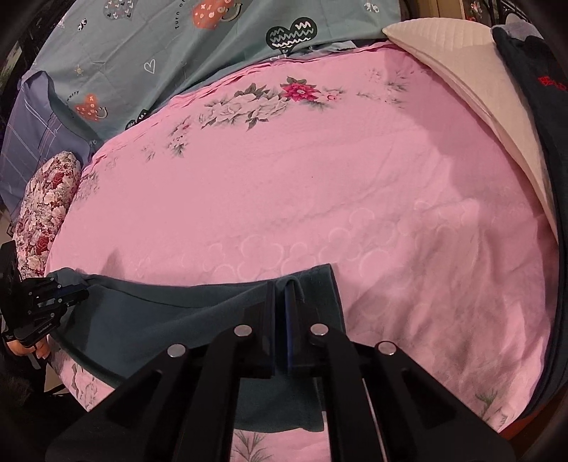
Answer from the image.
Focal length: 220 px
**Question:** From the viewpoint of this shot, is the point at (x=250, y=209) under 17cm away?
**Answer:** No

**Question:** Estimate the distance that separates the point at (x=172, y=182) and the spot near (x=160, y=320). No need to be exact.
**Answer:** 22cm

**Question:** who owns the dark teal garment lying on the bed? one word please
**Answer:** unknown

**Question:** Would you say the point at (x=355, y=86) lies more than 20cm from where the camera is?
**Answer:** Yes

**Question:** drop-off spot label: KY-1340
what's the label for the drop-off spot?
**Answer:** the drop-off spot is labeled KY-1340.

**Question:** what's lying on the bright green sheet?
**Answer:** the sheet is pink, not green; a dark teal garment is on it

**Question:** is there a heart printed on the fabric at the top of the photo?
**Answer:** yes, there are hearts printed on that fabric.

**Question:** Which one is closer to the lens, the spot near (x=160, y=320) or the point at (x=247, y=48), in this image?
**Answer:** The spot near (x=160, y=320)

